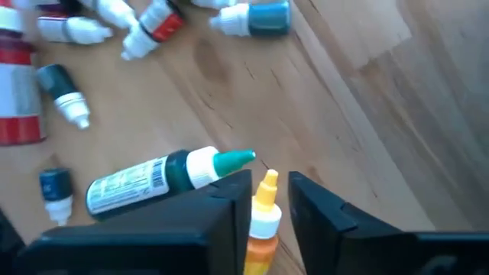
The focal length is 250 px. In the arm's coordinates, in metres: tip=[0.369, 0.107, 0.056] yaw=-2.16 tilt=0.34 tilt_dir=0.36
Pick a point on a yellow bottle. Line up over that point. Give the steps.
Yellow bottle: at (265, 210)
Where the gripper would land: (290, 150)
Gap right in the picture: about -0.009 m
Gap up in the picture: about -0.025 m
Picture right, in the arm's axes = (cos(yaw), sin(yaw)) = (cos(-2.16), sin(-2.16)) = (-0.556, -0.831)
Picture up, in the arm's axes = (-sin(yaw), cos(yaw)) = (0.831, -0.556)
Move = gap right * picture right + gap up * picture up = -0.009 * (-0.556, -0.831) + (-0.025) * (0.831, -0.556) = (-0.016, 0.021) m
New position = tip + move = (0.369, 0.107) + (-0.016, 0.021) = (0.353, 0.128) m
Length of the move = sqrt((-0.016)^2 + 0.021^2) = 0.026 m
Lined up to begin with (within 0.02 m)? 0.026 >= 0.02, so no
